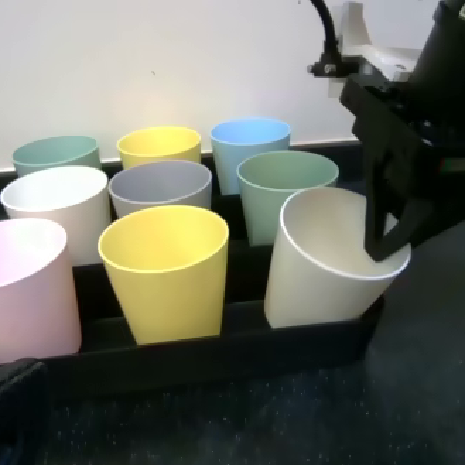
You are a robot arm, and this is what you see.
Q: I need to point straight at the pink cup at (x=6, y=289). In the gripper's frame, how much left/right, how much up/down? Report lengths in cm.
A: 12.9cm left, 4.4cm down
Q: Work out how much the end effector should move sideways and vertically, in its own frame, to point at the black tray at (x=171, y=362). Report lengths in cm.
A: 5.0cm left, 9.9cm down
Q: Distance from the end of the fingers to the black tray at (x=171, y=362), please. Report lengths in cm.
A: 17.5cm
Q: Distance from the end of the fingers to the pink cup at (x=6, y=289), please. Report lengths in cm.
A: 18.2cm
